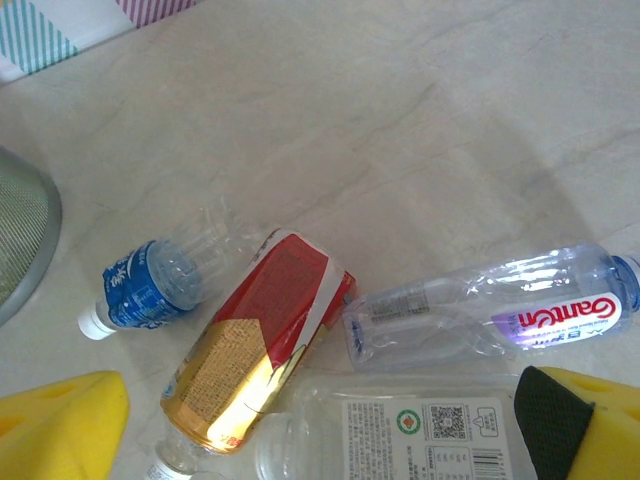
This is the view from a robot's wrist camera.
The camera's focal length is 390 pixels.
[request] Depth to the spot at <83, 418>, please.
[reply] 7.7 centimeters.
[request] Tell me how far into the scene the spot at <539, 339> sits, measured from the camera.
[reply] 21.3 centimeters.
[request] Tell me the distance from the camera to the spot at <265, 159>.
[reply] 36.8 centimeters.
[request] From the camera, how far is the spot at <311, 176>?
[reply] 34.7 centimeters.
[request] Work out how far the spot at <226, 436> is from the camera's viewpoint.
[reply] 23.5 centimeters.
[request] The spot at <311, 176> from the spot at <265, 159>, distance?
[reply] 5.2 centimeters.
